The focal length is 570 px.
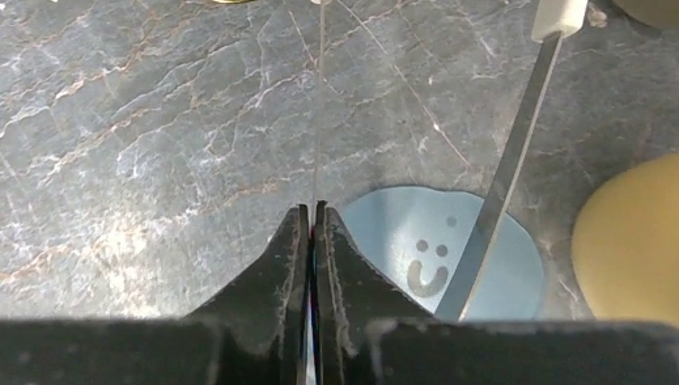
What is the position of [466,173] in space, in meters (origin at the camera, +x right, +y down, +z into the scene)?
(0.047, -0.007, 0.211)

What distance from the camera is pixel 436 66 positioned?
8.16 inches

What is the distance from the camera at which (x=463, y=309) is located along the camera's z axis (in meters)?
0.215

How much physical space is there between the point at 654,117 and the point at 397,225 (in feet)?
0.337

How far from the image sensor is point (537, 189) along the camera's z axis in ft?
0.694

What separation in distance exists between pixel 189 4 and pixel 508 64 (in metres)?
0.120

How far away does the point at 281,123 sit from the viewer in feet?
0.684

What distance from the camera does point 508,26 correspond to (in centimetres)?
20.6

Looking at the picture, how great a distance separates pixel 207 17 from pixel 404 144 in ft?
0.286

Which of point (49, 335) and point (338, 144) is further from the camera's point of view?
point (338, 144)

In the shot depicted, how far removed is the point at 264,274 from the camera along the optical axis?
0.098m

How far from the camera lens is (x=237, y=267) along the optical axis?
0.700 ft

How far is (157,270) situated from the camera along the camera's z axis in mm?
213

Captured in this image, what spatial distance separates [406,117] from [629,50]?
8.6 cm

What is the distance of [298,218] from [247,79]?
90 mm

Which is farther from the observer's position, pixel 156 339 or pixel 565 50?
pixel 565 50

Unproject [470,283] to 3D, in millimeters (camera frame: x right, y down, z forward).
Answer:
(48, 33, 214)

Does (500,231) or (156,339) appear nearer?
(156,339)

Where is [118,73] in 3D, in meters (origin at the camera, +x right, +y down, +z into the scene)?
(-0.083, -0.044, 0.206)

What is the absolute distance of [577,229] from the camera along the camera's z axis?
0.678 feet

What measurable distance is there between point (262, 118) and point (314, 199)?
36 millimetres
